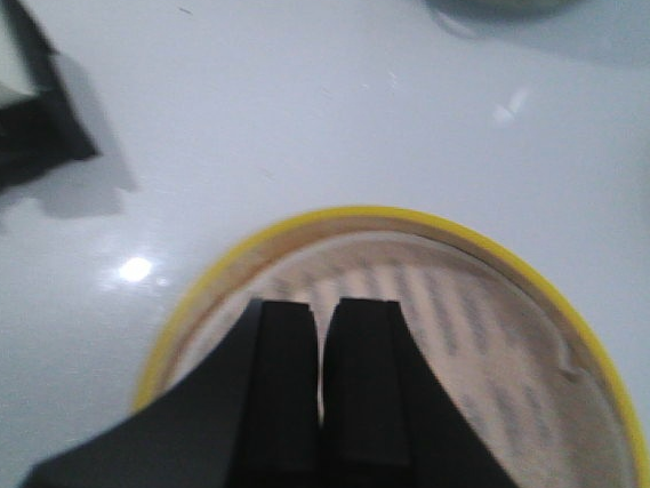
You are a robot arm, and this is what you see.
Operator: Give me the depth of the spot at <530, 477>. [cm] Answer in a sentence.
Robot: Along the camera's viewing axis, the spot at <530, 477> is 28.0 centimeters out.
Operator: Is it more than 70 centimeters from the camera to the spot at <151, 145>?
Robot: no
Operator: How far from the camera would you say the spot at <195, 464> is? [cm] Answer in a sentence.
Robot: The z-distance from the camera to the spot at <195, 464> is 6.7 centimeters.
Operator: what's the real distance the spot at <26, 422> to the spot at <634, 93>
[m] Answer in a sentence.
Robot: The straight-line distance between the spot at <26, 422> and the spot at <634, 93> is 0.507 meters.
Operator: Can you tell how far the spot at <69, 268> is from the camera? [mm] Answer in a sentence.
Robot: The distance from the camera to the spot at <69, 268> is 398 millimeters.
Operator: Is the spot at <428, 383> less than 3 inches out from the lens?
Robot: no
